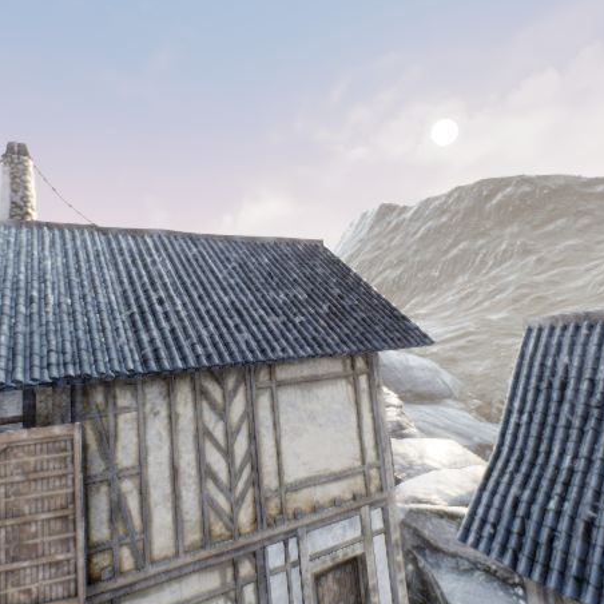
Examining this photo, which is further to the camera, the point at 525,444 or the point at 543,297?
the point at 543,297

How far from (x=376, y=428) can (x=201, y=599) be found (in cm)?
413

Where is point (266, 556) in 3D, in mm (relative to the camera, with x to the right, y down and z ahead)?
(-594, 4108, 6947)

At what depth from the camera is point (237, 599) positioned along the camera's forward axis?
6.60 m

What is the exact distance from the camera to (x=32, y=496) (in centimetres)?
516

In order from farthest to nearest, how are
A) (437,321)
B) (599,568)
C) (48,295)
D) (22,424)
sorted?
(437,321) → (48,295) → (22,424) → (599,568)

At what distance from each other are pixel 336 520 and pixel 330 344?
3.14 meters

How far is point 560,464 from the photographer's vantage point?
592 cm

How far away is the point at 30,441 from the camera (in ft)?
17.1

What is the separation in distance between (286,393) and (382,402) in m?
2.27

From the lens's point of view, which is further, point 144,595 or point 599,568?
point 144,595

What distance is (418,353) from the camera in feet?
167

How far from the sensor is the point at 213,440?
6742mm

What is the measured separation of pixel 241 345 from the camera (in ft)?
22.5

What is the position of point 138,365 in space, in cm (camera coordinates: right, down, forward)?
(-227, 88, 578)

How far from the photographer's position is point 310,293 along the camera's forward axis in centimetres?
917

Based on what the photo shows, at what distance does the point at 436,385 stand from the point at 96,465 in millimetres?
34892

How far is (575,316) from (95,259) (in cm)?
838

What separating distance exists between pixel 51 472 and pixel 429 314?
73224 mm

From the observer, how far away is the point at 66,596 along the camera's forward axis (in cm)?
514

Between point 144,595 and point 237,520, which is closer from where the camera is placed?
point 144,595

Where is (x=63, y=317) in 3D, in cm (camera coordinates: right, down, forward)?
(-354, 23, 612)

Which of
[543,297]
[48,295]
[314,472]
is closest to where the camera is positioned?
[48,295]
